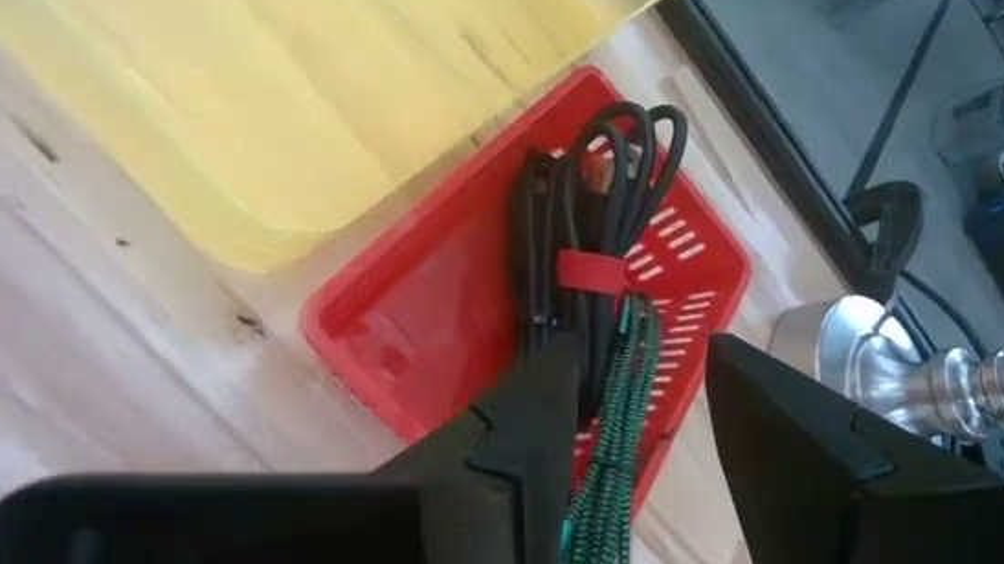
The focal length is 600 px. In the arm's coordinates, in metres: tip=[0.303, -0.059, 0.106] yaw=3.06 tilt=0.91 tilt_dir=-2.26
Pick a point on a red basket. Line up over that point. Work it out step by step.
Red basket: pixel (408, 322)
Going straight down, the gripper lands at: (401, 403)
Error right in the picture ≈ 0.001 m
Error up in the picture ≈ 0.029 m
Picture right, in the arm's axes = (cos(yaw), sin(yaw)) = (cos(3.06), sin(3.06)) = (-0.997, 0.082)
Picture up, in the arm's axes = (-sin(yaw), cos(yaw)) = (-0.082, -0.997)
Move = error right × picture right + error up × picture up = 0.001 × (-0.997, 0.082) + 0.029 × (-0.082, -0.997) = (-0.003, -0.029) m
Goal = tip + move = (0.303, -0.059) + (-0.003, -0.029) = (0.300, -0.088) m
Length of the move = √((-0.003)² + (-0.029)²) = 0.029 m
Lined up before the move (within 0.02 m)? 0.029 ≥ 0.02, so no
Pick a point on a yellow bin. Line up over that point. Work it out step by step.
Yellow bin: pixel (278, 54)
Going straight down, the gripper lands at: (401, 403)
Error right in the picture ≈ -0.058 m
Error up in the picture ≈ 0.124 m
Picture right, in the arm's axes = (cos(yaw), sin(yaw)) = (cos(3.06), sin(3.06)) = (-0.997, 0.082)
Picture up, in the arm's axes = (-sin(yaw), cos(yaw)) = (-0.082, -0.997)
Move = error right × picture right + error up × picture up = -0.058 × (-0.997, 0.082) + 0.124 × (-0.082, -0.997) = (0.048, -0.128) m
Goal = tip + move = (0.303, -0.059) + (0.048, -0.128) = (0.351, -0.187) m
Length of the move = √(0.048² + (-0.128)²) = 0.137 m
Lined up before the move (within 0.02 m)? 0.137 ≥ 0.02, so no
